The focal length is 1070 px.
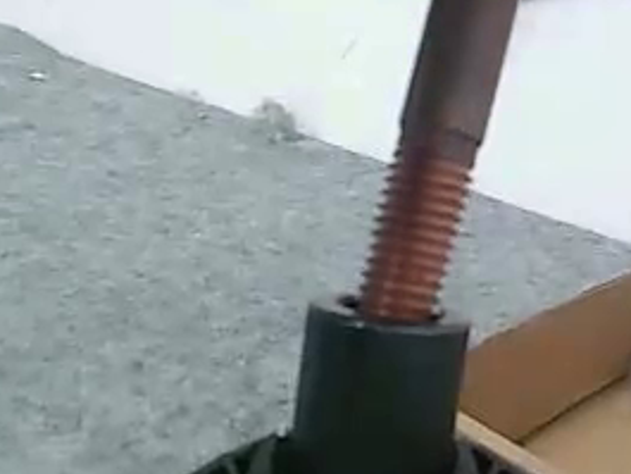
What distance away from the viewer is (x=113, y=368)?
34.5 centimetres

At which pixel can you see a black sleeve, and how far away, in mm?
(367, 441), 115 mm

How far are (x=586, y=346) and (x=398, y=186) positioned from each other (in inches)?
10.55

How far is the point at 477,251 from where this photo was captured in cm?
48.8

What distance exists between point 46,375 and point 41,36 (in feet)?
1.500

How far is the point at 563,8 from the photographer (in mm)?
504

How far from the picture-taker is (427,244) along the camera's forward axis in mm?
115

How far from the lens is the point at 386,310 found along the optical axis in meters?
0.117

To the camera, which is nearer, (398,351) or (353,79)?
(398,351)

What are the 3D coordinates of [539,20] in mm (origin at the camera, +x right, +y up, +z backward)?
(109, 106, -514)

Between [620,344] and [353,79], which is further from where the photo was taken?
[353,79]

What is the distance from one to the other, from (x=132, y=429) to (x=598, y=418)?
0.160m

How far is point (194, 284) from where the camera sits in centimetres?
40.1

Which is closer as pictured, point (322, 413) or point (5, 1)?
point (322, 413)

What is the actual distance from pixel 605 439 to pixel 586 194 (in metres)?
0.195

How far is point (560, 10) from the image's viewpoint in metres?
0.506

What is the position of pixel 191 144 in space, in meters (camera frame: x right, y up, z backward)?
(-0.063, 0.048, -0.562)

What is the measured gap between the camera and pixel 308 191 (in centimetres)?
51.5
